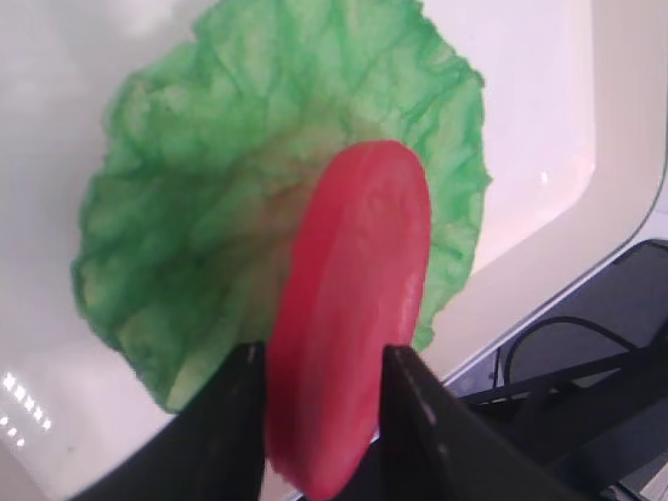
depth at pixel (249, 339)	15.2 centimeters
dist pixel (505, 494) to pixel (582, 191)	19.8 centimeters
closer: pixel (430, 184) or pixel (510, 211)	pixel (430, 184)
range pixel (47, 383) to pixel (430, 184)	11.3 centimeters
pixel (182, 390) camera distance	14.7 centimeters
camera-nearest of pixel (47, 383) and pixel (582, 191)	pixel (47, 383)
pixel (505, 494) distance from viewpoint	7.0 centimeters
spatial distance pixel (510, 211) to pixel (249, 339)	12.1 centimeters
